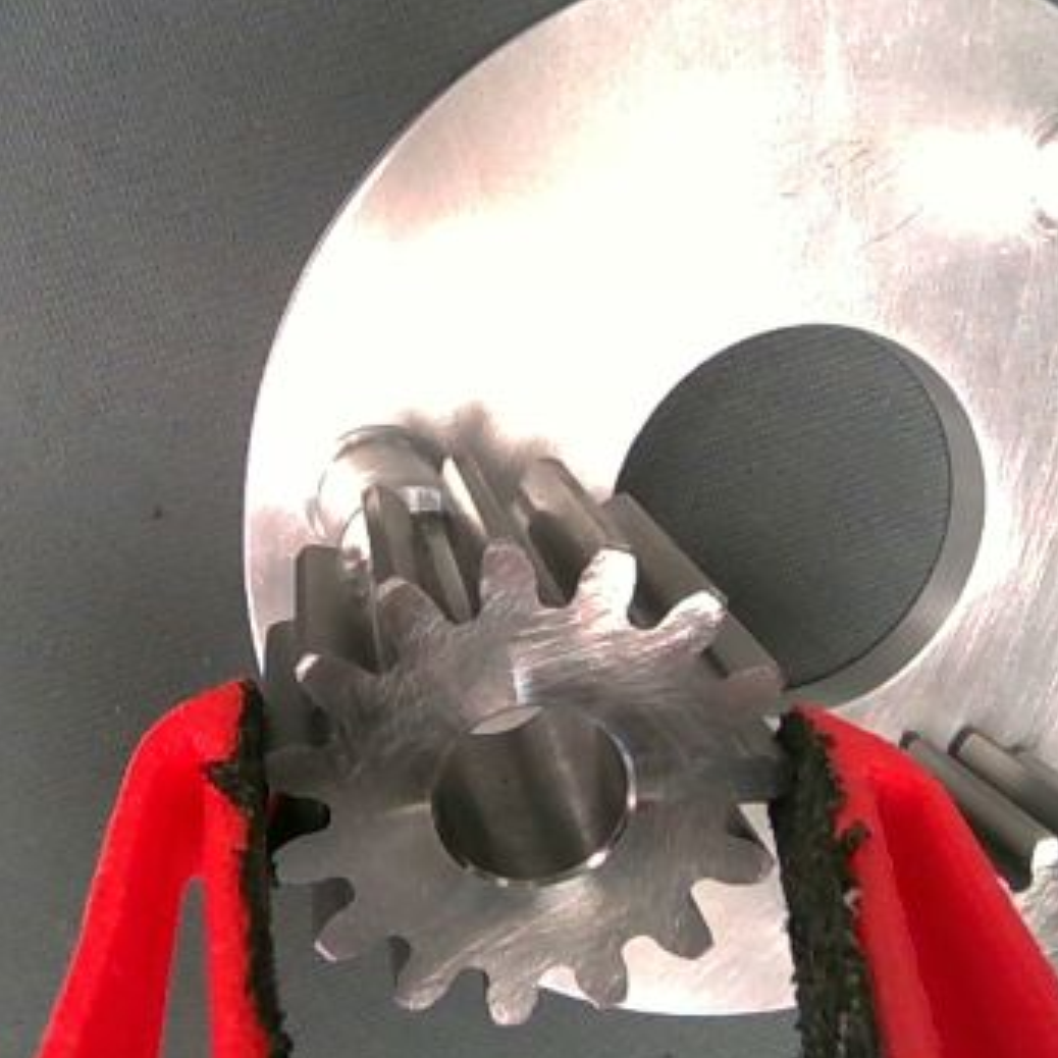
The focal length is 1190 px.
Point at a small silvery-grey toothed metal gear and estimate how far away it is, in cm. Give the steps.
Position in the image: (539, 772)
Endpoints: (273, 765), (761, 797)
Size in the image = sqrt((761 - 273)**2 + (797 - 765)**2) = 489 px
True size ~ 3.8 cm
Distance from the camera = focal length * true size / size in the image = 1190 * 3.8 / 489 = 9.2 cm
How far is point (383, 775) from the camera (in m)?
0.090
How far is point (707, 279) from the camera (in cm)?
13.3
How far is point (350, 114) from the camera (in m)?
0.131
